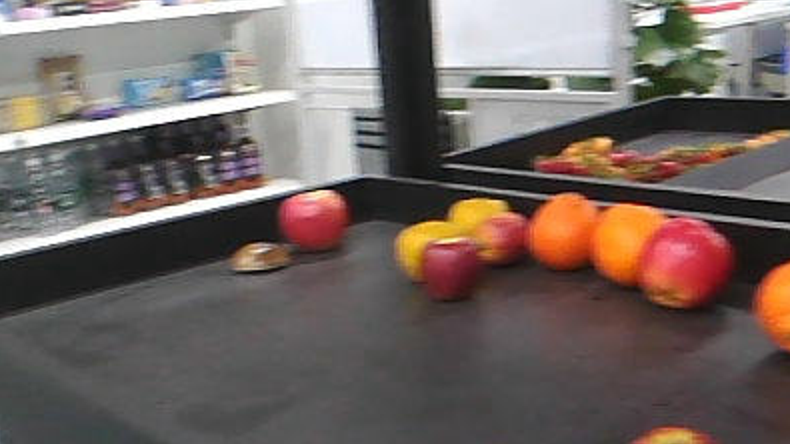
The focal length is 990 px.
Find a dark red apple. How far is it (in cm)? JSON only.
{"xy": [315, 215], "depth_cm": 138.8}
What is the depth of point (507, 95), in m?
2.292
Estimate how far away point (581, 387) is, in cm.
88.7
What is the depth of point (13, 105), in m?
2.800
